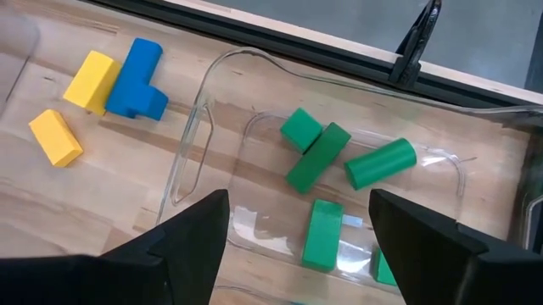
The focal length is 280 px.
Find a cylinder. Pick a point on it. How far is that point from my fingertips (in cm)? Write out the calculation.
Where the fingertips would meet: pixel (304, 200), depth ≈ 10.9 cm
Cylinder: pixel (379, 163), depth ≈ 25.7 cm
Ahead = object depth - fingertip depth = 25.7 - 10.9 = 14.8 cm
Right of the fingertips ≈ 8.5 cm
Down from the fingertips ≈ -1.0 cm
Distance = √(ahead² + right² + down²) = √(14.8² + 8.5² + (-1.0)²) = 17.1 cm
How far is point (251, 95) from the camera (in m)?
0.31
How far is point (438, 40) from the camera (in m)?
1.22
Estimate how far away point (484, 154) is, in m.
0.28
